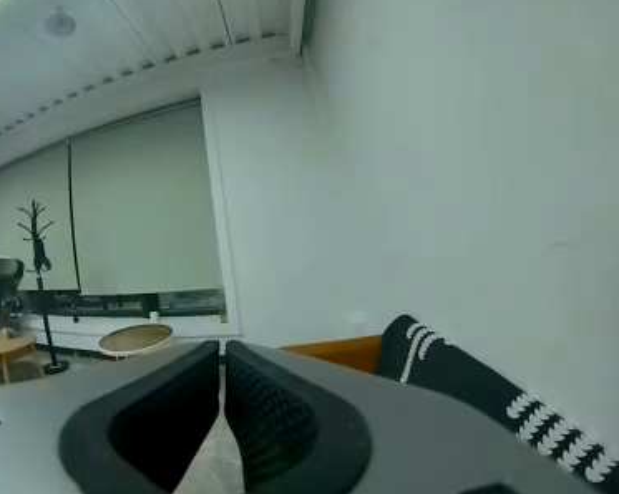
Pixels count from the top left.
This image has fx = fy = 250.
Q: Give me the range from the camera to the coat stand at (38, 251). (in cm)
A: About 139.9 cm from the camera.
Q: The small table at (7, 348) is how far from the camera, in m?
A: Close to 0.882 m.
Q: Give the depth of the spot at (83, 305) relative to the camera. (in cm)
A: Depth: 203.2 cm.
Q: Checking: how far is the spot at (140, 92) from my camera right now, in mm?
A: 1672 mm.
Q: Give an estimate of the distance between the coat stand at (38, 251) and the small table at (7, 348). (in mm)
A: Around 964 mm, point to point.
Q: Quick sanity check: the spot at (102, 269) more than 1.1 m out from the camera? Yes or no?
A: Yes.
